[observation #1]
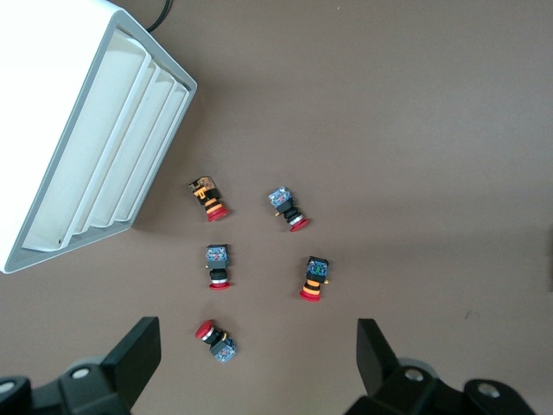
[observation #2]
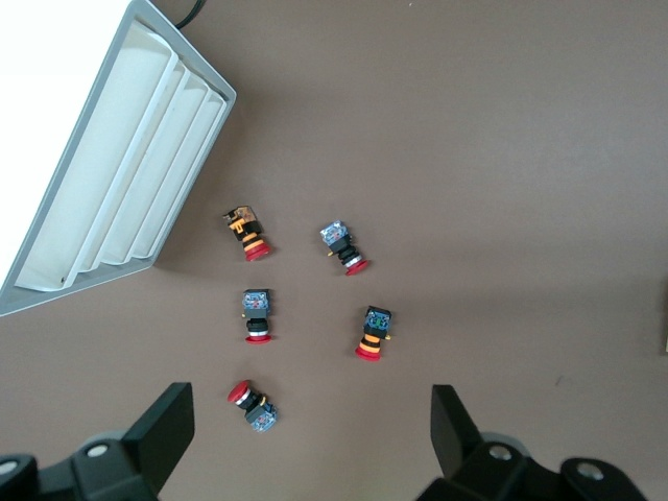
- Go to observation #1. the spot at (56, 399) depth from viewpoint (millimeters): 99
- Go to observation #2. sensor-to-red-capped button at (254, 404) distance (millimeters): 614
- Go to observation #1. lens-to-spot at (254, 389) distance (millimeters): 651
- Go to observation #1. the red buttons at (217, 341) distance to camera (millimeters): 616
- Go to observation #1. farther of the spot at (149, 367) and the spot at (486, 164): spot at (486, 164)
